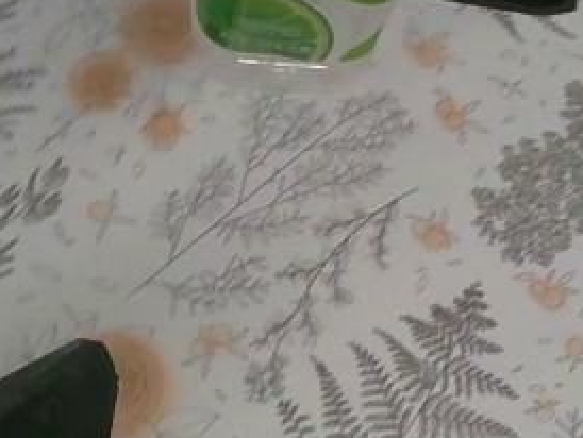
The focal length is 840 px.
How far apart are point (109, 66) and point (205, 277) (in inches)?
4.44

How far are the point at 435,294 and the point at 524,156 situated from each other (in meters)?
0.084

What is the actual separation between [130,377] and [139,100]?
0.422 feet

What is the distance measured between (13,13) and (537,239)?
0.881 ft

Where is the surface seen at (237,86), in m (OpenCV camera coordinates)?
(-0.025, -0.063, 0.401)

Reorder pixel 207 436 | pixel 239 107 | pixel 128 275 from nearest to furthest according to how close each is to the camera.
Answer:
pixel 207 436, pixel 128 275, pixel 239 107

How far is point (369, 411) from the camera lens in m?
0.351

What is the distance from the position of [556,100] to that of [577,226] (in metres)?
0.066

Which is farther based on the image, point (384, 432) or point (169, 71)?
point (169, 71)

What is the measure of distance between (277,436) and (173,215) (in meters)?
0.108

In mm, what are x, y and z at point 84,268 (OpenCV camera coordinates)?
(-89, 22, 368)

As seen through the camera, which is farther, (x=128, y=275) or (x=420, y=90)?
(x=420, y=90)

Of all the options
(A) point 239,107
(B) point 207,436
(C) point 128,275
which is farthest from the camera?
(A) point 239,107

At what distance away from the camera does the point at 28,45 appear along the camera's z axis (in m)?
0.404

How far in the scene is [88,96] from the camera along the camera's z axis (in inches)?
15.58

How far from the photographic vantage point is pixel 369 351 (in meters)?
0.360

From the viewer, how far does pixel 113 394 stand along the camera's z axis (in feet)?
0.508

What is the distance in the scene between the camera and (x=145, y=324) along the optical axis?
36.0cm

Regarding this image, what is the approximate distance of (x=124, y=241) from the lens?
0.373 meters

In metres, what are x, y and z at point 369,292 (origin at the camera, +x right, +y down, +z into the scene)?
(0.035, 0.033, 0.368)

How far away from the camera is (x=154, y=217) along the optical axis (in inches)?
14.83

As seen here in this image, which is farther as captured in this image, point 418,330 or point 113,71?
point 113,71

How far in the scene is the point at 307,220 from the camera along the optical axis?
1.243 feet
